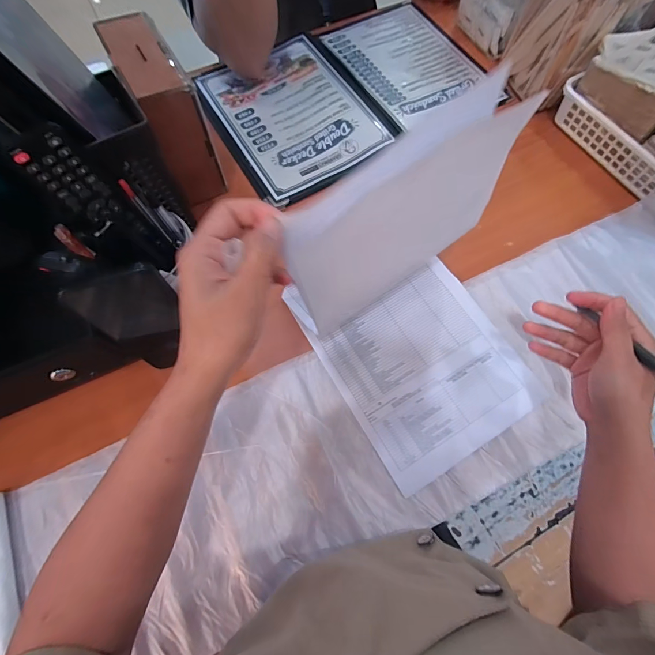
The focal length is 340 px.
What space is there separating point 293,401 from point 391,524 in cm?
17.1

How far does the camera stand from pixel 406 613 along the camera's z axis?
0.621 ft

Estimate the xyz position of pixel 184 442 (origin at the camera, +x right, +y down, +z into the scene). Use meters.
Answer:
(-0.091, 0.074, 0.218)

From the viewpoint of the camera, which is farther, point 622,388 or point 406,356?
point 406,356

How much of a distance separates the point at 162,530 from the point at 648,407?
37.4 centimetres

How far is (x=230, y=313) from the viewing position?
20.1 cm

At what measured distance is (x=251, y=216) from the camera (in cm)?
21.5

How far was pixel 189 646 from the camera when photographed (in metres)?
0.32

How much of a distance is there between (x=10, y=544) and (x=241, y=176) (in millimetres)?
523

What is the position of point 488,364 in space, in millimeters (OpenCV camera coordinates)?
(200, 46, 405)

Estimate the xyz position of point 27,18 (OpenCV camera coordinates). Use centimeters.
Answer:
(-29.8, -30.7, 36.6)

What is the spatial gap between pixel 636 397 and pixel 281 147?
54.9 centimetres

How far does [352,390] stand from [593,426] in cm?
23.7

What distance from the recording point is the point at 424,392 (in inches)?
15.57

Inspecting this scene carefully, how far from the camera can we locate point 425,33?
0.64 metres

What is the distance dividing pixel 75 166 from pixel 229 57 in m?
0.37

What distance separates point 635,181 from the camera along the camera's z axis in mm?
483

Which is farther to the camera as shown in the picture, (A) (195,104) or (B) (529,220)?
(B) (529,220)

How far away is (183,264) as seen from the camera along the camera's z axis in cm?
20.3

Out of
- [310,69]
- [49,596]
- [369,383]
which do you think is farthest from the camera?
[310,69]

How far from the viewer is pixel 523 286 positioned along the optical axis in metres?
0.44

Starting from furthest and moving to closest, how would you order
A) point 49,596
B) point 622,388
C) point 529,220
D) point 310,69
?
point 310,69 > point 529,220 > point 622,388 > point 49,596
